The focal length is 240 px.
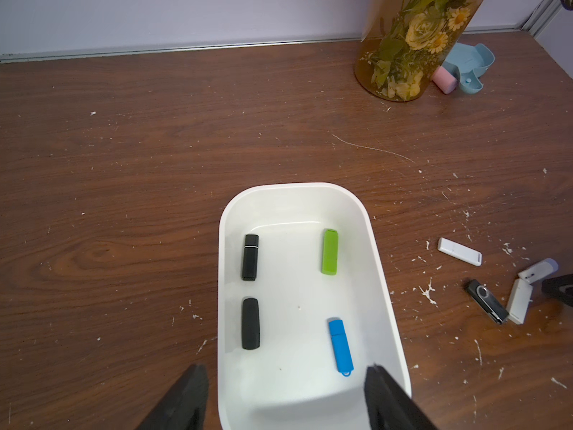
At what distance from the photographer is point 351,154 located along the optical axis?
1.306 feet

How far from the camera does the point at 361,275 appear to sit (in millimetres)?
282

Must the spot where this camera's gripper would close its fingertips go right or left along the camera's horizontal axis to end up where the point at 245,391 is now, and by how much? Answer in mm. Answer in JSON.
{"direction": "left", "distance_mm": 43}

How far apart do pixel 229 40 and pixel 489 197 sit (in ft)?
1.784

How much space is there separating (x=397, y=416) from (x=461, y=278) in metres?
0.331

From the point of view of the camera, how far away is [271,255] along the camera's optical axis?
1.023ft

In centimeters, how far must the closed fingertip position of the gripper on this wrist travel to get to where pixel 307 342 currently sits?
19.7

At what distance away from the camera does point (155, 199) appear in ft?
1.110

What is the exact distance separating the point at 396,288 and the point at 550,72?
0.632 metres

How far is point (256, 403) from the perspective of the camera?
0.787 ft

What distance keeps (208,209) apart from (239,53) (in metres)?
0.329

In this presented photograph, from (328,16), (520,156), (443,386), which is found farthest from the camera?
(328,16)

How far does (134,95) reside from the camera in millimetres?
422

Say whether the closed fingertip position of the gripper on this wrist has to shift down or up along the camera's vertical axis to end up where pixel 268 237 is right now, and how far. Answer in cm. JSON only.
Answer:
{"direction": "up", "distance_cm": 2.5}

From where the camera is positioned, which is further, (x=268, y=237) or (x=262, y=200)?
(x=268, y=237)

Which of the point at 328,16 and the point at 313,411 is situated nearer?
the point at 313,411

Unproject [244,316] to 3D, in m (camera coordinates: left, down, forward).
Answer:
(0.048, 0.109, 0.269)

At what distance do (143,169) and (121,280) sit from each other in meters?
0.154

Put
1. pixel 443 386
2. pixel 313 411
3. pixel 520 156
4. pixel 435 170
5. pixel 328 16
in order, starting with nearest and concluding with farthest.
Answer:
1. pixel 313 411
2. pixel 443 386
3. pixel 435 170
4. pixel 520 156
5. pixel 328 16

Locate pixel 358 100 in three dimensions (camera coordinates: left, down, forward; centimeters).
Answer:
(-13.3, -19.7, 45.6)

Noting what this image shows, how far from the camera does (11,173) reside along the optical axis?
34.1cm

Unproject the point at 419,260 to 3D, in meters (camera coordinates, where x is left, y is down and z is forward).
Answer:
(-0.182, 0.059, 0.327)

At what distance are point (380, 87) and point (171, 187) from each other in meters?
0.396

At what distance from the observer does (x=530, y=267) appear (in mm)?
336

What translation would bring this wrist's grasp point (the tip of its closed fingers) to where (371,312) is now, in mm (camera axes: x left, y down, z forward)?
(-93, 45, 167)

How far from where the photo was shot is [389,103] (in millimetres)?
458

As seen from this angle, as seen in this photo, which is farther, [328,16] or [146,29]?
[328,16]
